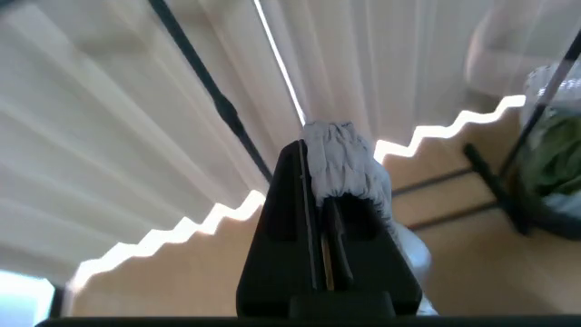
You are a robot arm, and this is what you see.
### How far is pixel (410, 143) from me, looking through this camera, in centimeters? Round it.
125

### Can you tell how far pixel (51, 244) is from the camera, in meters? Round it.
1.20

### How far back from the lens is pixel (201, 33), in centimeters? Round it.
69

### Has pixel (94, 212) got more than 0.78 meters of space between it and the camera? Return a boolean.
True

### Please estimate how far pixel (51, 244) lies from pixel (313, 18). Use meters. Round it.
1.32

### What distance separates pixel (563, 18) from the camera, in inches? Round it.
35

